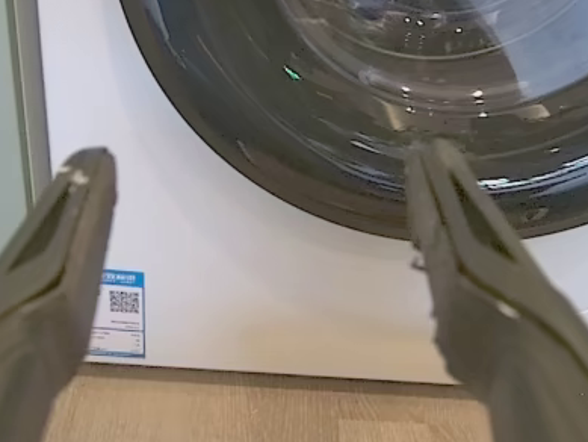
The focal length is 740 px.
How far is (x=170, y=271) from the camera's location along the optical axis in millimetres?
662

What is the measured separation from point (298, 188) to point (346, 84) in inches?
3.42

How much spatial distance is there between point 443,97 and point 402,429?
1.129 ft

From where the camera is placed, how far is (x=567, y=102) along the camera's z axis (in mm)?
539

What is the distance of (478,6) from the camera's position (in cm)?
52.3

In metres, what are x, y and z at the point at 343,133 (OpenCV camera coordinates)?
(0.037, -0.065, 0.552)

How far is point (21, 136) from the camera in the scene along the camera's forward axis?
1.922ft

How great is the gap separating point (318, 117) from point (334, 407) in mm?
330

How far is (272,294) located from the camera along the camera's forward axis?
0.68m

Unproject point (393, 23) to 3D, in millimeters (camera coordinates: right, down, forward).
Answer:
(74, -144, 531)

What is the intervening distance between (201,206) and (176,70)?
143mm

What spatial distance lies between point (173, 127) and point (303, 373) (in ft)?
0.98

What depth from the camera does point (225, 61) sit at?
0.51 m

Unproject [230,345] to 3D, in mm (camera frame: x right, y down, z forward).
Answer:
(-59, 113, 723)

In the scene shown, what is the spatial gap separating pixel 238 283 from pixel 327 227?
0.10 metres

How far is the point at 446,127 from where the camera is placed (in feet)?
1.81

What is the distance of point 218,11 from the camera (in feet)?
1.61

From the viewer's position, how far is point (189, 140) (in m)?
0.57
